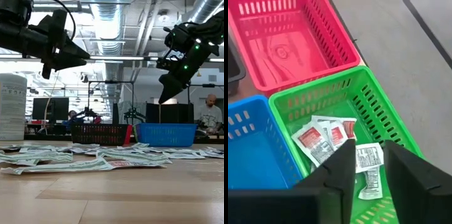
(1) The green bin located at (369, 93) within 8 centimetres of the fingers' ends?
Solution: nope
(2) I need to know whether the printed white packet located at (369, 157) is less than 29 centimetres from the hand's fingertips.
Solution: yep
